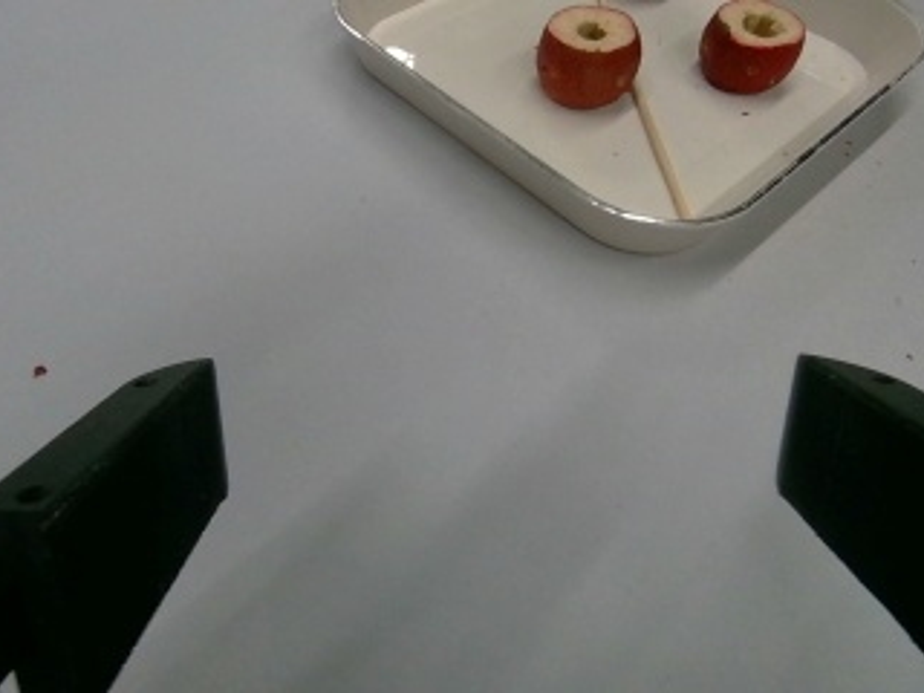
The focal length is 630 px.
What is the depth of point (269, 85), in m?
0.20
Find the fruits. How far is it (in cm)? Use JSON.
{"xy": [590, 56], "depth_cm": 17.8}
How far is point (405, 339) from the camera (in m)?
0.15
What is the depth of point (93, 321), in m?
0.15
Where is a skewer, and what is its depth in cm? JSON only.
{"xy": [659, 145], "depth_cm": 18.5}
